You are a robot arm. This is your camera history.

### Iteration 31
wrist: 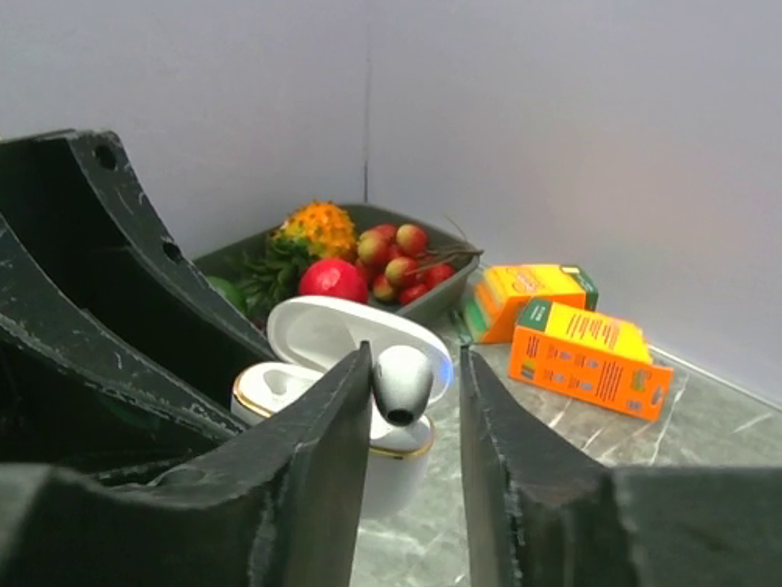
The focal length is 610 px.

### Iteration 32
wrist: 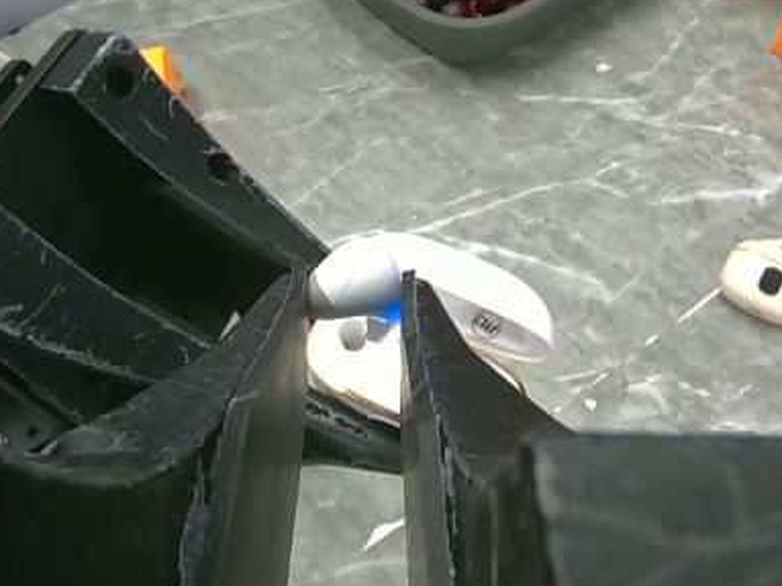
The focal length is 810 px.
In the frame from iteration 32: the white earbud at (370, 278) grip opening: 0.017 m
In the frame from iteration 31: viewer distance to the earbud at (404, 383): 0.132 m
